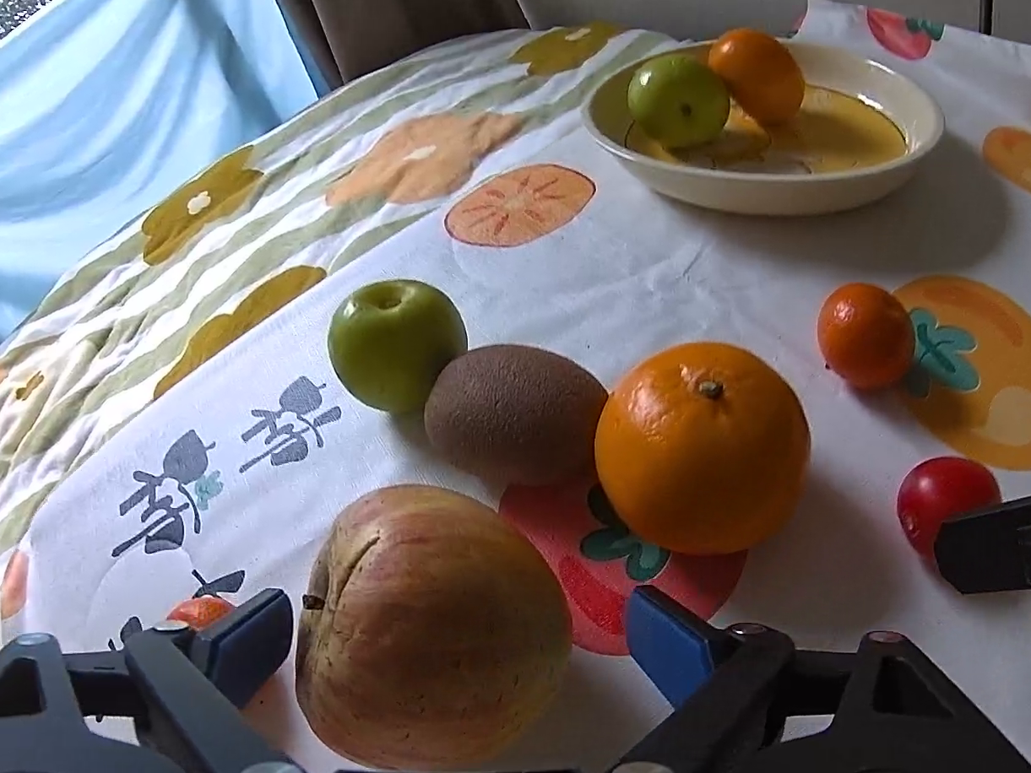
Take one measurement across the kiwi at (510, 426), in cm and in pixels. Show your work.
Actual span ≈ 4.8 cm
Opposite edges: (499, 486), (526, 345)
Span in the image = √((526 - 499)² + (486 - 345)²) = 144 px
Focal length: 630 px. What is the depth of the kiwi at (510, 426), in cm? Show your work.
Distance = focal length · actual span / span in the image = 630 · 4.8 / 144 = 21.0 cm
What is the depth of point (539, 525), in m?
0.20
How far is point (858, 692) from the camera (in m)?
0.07
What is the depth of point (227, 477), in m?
0.27
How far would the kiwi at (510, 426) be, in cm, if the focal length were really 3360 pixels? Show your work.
Distance = focal length · actual span / span in the image = 3360 · 4.8 / 144 = 112.0 cm
